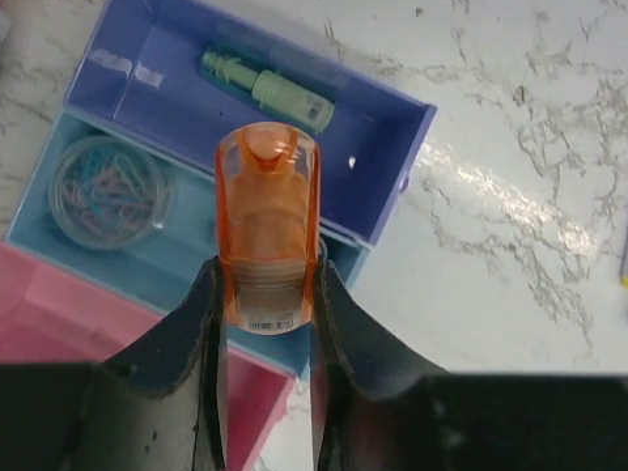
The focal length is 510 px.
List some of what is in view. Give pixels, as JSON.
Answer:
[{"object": "clear roll", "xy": [111, 190]}]

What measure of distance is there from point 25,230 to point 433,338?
252mm

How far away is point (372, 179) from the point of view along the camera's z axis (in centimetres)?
28.9

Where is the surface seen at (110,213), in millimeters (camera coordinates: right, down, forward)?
(-112, -12, 274)

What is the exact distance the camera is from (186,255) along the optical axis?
318 mm

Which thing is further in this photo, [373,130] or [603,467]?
[373,130]

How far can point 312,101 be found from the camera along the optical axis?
0.980 feet

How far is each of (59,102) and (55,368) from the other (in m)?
0.31

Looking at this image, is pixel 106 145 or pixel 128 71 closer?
pixel 106 145

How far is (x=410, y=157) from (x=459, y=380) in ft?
0.72

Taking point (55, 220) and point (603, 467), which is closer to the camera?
point (603, 467)

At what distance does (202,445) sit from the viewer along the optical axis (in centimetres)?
8.5

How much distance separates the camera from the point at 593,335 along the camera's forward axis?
35.1cm

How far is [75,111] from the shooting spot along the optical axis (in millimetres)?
237

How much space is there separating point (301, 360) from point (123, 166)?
140 mm

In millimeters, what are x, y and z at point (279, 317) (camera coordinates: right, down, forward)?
(-9, 21, 136)

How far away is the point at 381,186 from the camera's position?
0.27m

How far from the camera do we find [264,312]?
13.4cm
